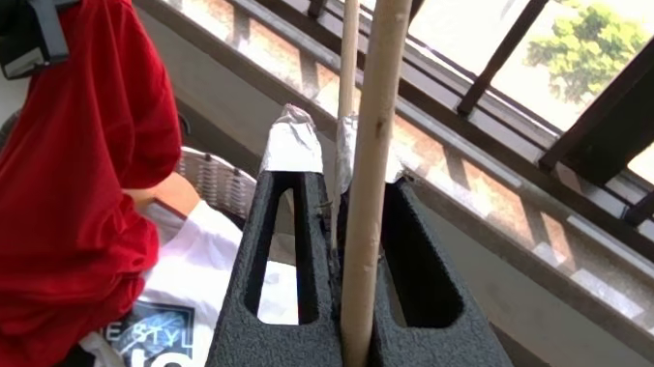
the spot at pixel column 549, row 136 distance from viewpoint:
0.90 metres
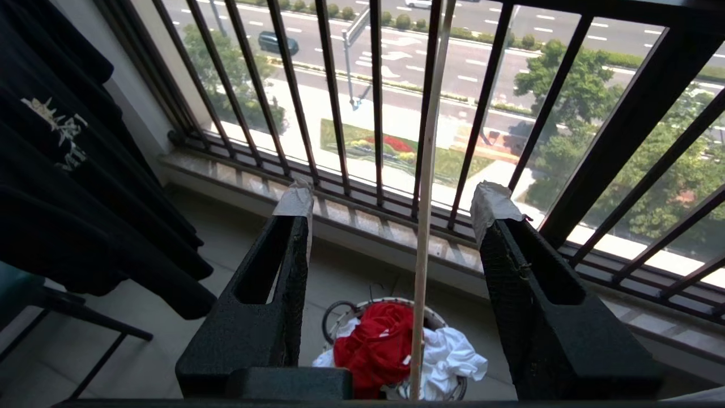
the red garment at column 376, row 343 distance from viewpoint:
0.93 metres
